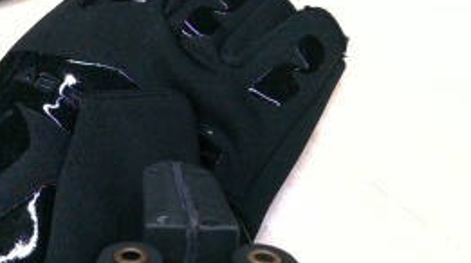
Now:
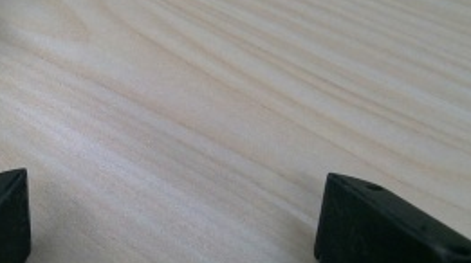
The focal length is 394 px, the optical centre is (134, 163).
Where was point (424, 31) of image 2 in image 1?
out of view
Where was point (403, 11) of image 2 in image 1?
out of view
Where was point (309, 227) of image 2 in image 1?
out of view
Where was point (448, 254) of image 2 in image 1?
on the gripper
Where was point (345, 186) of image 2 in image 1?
on the gripper
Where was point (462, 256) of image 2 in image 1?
on the gripper
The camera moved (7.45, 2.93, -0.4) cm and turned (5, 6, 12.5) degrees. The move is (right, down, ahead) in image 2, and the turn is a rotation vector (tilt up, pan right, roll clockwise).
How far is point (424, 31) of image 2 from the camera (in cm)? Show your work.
Match in image 1: out of view, so can't triangulate
Depth by eye: about 14.6 cm
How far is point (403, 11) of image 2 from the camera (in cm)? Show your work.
Match in image 1: out of view, so can't triangulate
Depth by eye: about 15.1 cm
